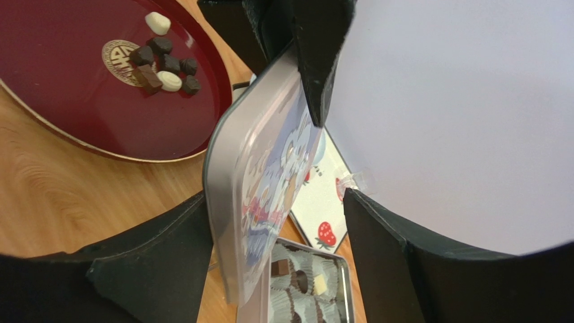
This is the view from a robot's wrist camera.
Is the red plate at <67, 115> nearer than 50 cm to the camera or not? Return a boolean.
true
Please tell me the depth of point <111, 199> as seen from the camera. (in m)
0.308 m
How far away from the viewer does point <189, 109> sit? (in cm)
42.8 cm
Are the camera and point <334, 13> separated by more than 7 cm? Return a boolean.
true
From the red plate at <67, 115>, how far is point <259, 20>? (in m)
0.287 m
